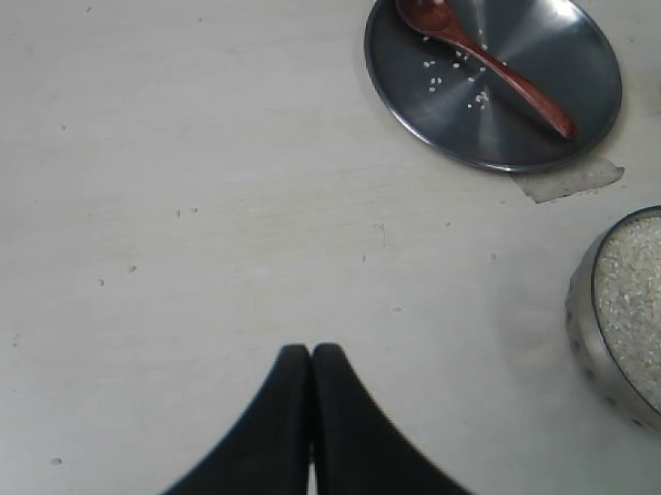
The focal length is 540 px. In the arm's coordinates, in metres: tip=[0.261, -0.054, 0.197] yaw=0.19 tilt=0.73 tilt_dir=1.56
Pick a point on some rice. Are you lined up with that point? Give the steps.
Rice: pixel (628, 271)
Spot straight below the gripper: (239, 421)
Offset right in the picture ≈ 0.217 m
Offset up in the picture ≈ 0.084 m
Picture right, in the arm's axes = (cos(yaw), sin(yaw)) = (cos(0.19), sin(0.19)) = (0.982, 0.189)
Picture up, in the arm's axes = (-sin(yaw), cos(yaw)) = (-0.189, 0.982)
Move = offset right · picture right + offset up · picture up = 0.217 · (0.982, 0.189) + 0.084 · (-0.189, 0.982) = (0.197, 0.124) m
Goal = tip + move = (0.261, -0.054) + (0.197, 0.124) = (0.458, 0.070) m
Distance to move = √(0.197² + 0.124²) = 0.233 m
Lined up (within 0.02 m)? 0.233 ≥ 0.02, so no
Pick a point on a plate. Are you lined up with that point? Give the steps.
Plate: pixel (548, 39)
Spot straight below the gripper: (239, 421)
Offset right in the picture ≈ 0.241 m
Offset up in the picture ≈ 0.306 m
Picture right, in the arm's axes = (cos(yaw), sin(yaw)) = (cos(0.19), sin(0.19)) = (0.982, 0.189)
Picture up, in the arm's axes = (-sin(yaw), cos(yaw)) = (-0.189, 0.982)
Move = offset right · picture right + offset up · picture up = 0.241 · (0.982, 0.189) + 0.306 · (-0.189, 0.982) = (0.179, 0.346) m
Goal = tip + move = (0.261, -0.054) + (0.179, 0.346) = (0.440, 0.292) m
Distance to move = √(0.179² + 0.346²) = 0.390 m
Lined up (within 0.02 m)? 0.390 ≥ 0.02, so no
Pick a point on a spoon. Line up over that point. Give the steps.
Spoon: pixel (430, 17)
Spot straight below the gripper: (239, 421)
Offset right in the picture ≈ 0.140 m
Offset up in the picture ≈ 0.314 m
Picture right, in the arm's axes = (cos(yaw), sin(yaw)) = (cos(0.19), sin(0.19)) = (0.982, 0.189)
Picture up, in the arm's axes = (-sin(yaw), cos(yaw)) = (-0.189, 0.982)
Move = offset right · picture right + offset up · picture up = 0.140 · (0.982, 0.189) + 0.314 · (-0.189, 0.982) = (0.078, 0.335) m
Goal = tip + move = (0.261, -0.054) + (0.078, 0.335) = (0.339, 0.281) m
Distance to move = √(0.078² + 0.335²) = 0.344 m
Lined up already (within 0.02 m)? 0.344 ≥ 0.02, so no
